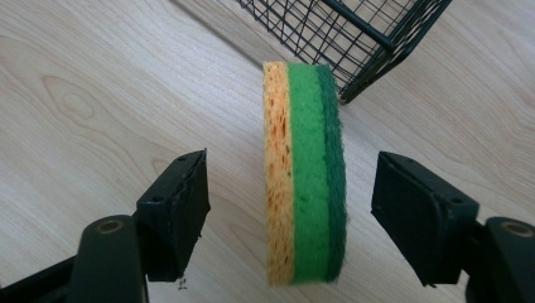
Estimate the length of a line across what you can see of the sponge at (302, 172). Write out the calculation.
Physical span ~ 2.4 cm
Opposite edges: (266, 173), (343, 172)
Span in pixels = sqrt((343 - 266)**2 + (173 - 172)**2) = 77 px
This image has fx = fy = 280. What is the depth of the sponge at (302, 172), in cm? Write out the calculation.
Depth = focal length * physical span / span in pixels = 280 * 2.4 / 77 = 8.7 cm
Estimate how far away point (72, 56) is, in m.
0.192
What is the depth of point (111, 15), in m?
0.194
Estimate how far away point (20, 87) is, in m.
0.190
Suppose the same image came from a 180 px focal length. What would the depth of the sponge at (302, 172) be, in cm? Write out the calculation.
Depth = focal length * physical span / span in pixels = 180 * 2.4 / 77 = 5.6 cm
